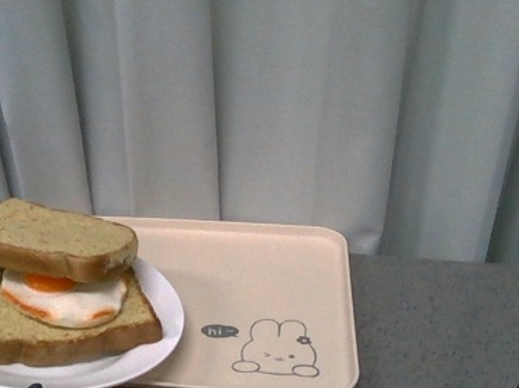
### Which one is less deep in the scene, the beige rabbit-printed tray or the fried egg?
Out of the beige rabbit-printed tray and the fried egg, closest to the camera is the fried egg.

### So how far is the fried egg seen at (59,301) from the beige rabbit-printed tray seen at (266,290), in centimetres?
As the crow flies, the fried egg seen at (59,301) to the beige rabbit-printed tray seen at (266,290) is 20.0cm.

